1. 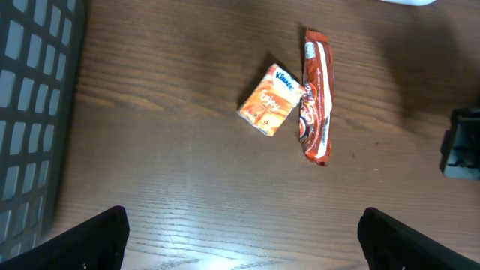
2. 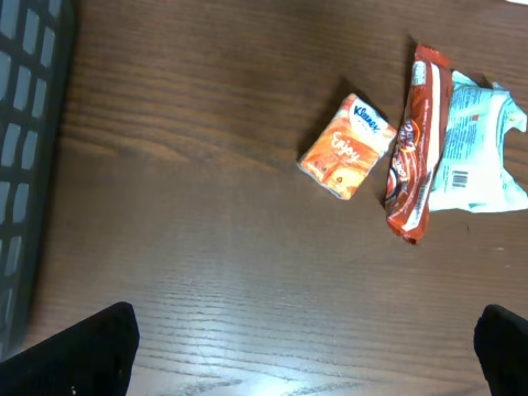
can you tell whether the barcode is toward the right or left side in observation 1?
Right.
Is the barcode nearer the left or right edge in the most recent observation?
Right.
